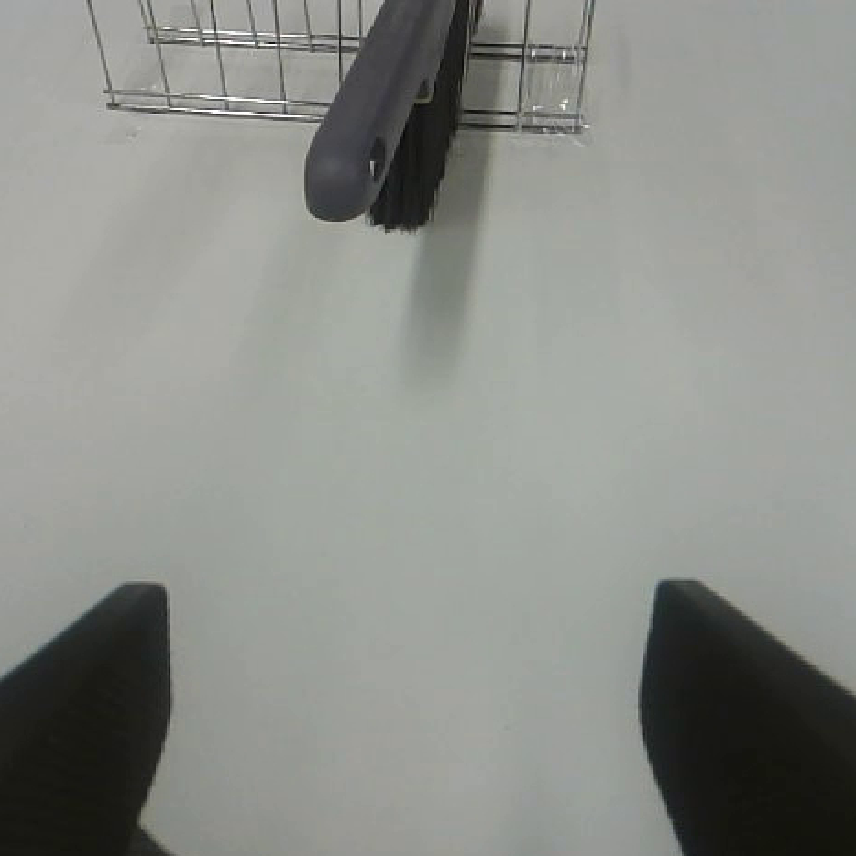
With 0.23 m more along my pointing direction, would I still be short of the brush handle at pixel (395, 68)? yes
